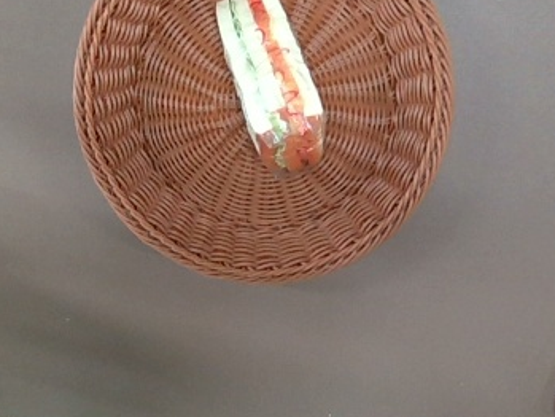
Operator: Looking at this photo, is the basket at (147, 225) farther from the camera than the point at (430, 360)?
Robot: No.
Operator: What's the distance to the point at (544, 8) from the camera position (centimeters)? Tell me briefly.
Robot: The camera sees the point at (544, 8) at a depth of 50.1 centimeters.
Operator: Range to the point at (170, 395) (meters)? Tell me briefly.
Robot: In this image, the depth of the point at (170, 395) is roughly 0.612 meters.
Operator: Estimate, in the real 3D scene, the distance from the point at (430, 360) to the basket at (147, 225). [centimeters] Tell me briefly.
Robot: The 3D distance between the point at (430, 360) and the basket at (147, 225) comes to 29.8 centimeters.
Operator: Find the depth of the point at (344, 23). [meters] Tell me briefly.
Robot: Along the camera's viewing axis, the point at (344, 23) is 0.499 meters out.
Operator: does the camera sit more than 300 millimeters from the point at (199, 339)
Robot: Yes.
